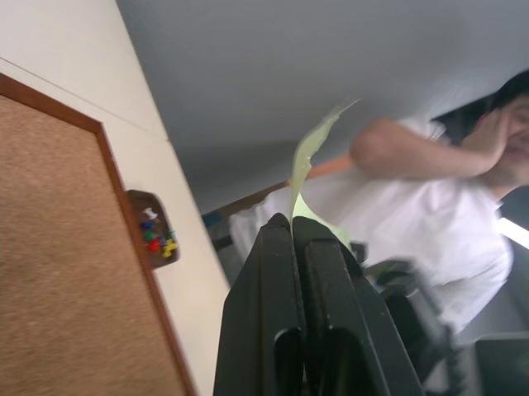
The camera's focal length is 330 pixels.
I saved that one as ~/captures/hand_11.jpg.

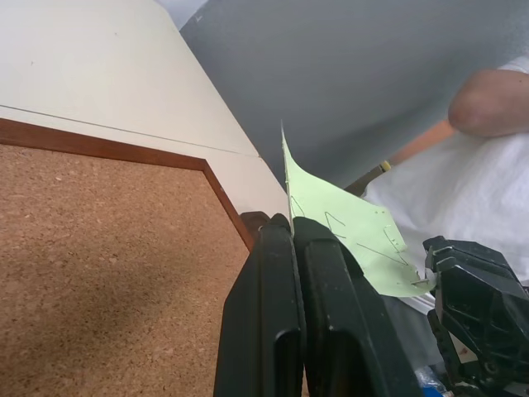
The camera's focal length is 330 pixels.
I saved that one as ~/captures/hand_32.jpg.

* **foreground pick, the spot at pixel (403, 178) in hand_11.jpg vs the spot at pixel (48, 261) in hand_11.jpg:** spot at pixel (48, 261) in hand_11.jpg
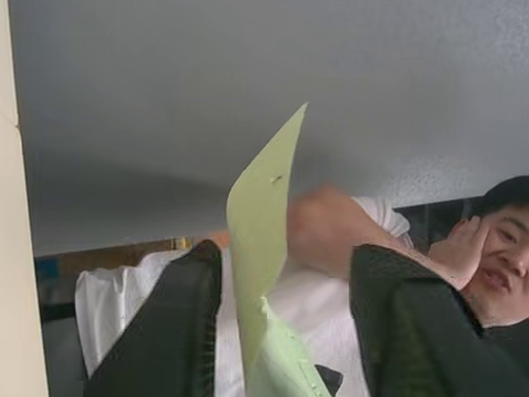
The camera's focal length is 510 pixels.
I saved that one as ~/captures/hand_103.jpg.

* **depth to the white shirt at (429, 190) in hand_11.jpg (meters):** 0.70
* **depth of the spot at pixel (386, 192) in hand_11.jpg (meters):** 0.70
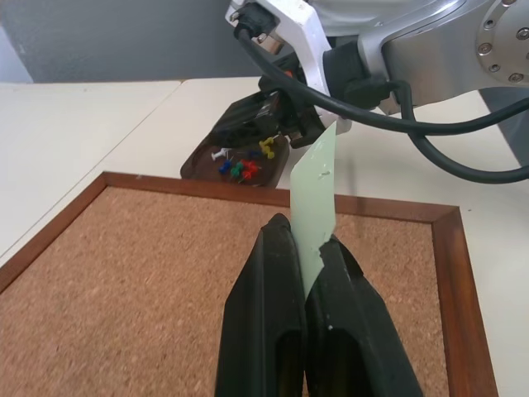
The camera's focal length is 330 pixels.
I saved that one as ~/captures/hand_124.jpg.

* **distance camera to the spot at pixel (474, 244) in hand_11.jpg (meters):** 0.68
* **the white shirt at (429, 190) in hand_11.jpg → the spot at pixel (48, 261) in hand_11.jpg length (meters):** 0.70
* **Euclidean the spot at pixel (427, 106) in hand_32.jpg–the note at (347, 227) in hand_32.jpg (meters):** 0.88
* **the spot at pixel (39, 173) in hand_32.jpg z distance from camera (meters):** 0.18
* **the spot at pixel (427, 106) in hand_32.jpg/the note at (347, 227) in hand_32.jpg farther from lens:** spot at pixel (427, 106) in hand_32.jpg
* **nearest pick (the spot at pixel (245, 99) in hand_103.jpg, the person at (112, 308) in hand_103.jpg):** person at (112, 308) in hand_103.jpg
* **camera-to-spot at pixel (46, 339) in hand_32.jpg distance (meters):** 0.14
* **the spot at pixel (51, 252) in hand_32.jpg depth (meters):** 0.16
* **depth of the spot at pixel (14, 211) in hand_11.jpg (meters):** 0.19
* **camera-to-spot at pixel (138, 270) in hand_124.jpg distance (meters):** 0.21
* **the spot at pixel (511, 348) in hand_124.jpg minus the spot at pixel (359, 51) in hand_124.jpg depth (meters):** -0.04
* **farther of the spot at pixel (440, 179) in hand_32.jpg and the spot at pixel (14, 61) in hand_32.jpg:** spot at pixel (440, 179) in hand_32.jpg
